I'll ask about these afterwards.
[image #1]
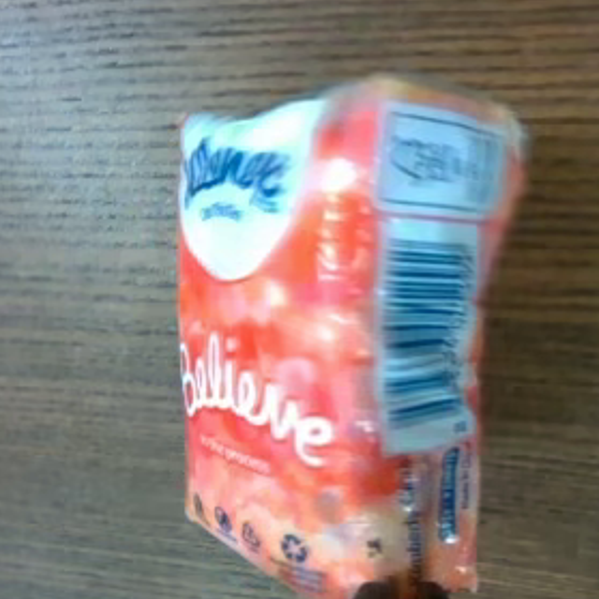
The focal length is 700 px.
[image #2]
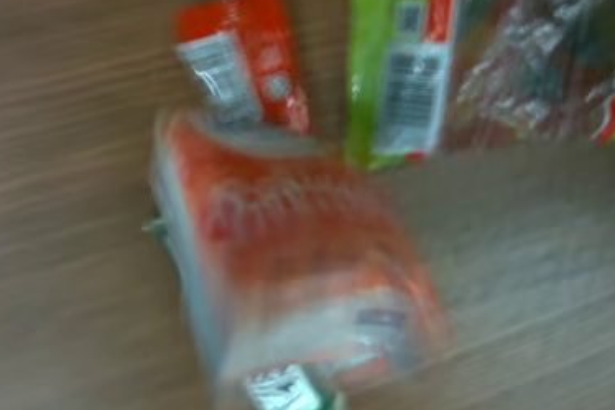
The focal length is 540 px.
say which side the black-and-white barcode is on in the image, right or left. left
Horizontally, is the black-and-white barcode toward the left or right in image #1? right
